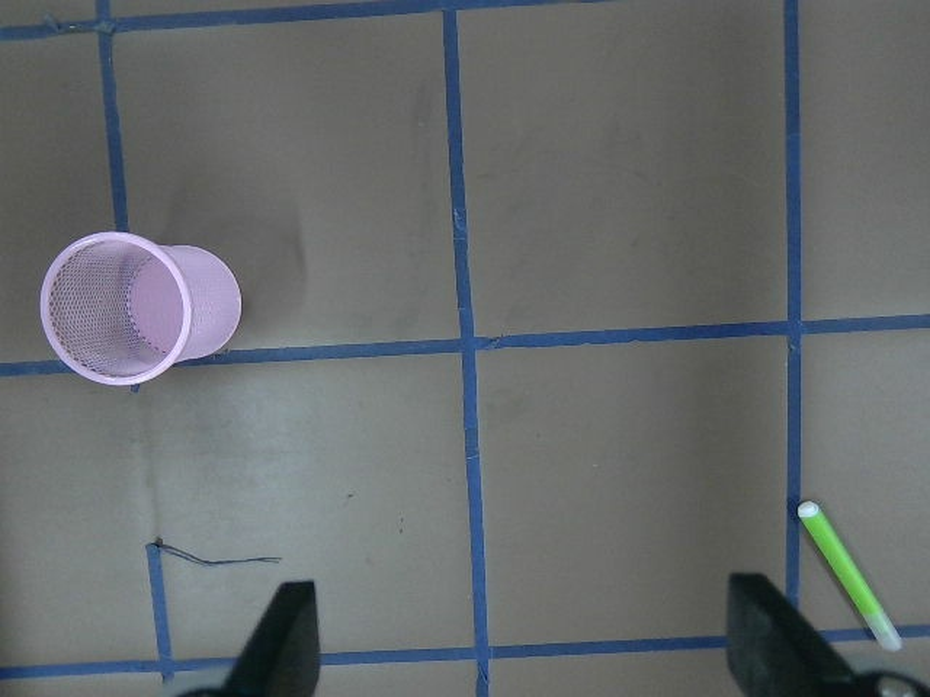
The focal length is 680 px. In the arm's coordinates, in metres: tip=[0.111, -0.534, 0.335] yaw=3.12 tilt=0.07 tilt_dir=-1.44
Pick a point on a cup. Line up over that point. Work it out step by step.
Cup: pixel (137, 304)
Spot straight below the gripper: (491, 405)
Offset right in the image ≈ -0.256 m
Offset up in the image ≈ 0.081 m
Image right, in the arm's axes = (cos(yaw), sin(yaw)) = (cos(3.12), sin(3.12)) = (-1.000, 0.022)
Image up, in the arm's axes = (-sin(yaw), cos(yaw)) = (-0.022, -1.000)
Move = offset right × image right + offset up × image up = -0.256 × (-1.000, 0.022) + 0.081 × (-0.022, -1.000) = (0.254, -0.087) m
Goal = tip + move = (0.111, -0.534) + (0.254, -0.087) = (0.365, -0.621) m
Distance to move = √(0.254² + (-0.087)²) = 0.268 m
Lined up to begin with (within 0.02 m)? 0.268 ≥ 0.02, so no
